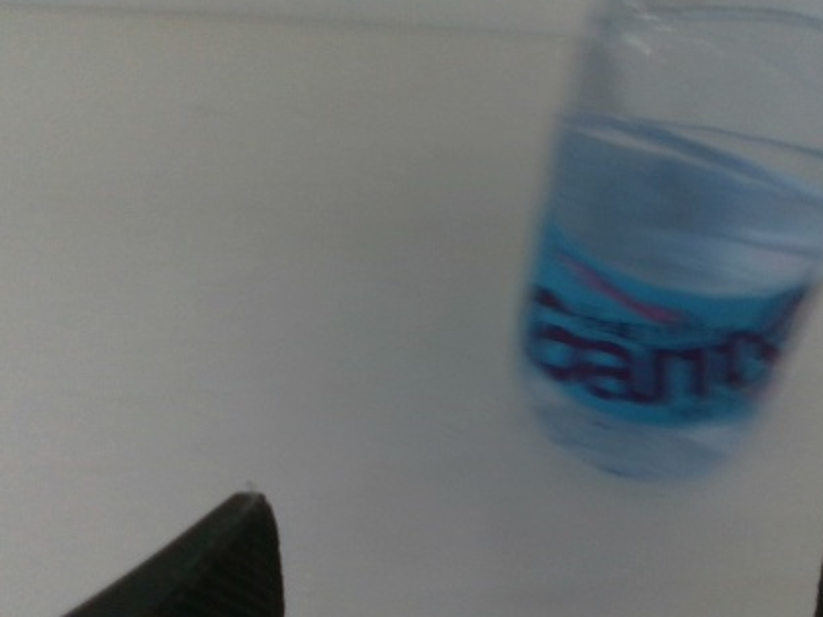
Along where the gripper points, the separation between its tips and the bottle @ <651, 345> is 7 centimeters.
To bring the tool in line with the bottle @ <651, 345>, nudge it right.
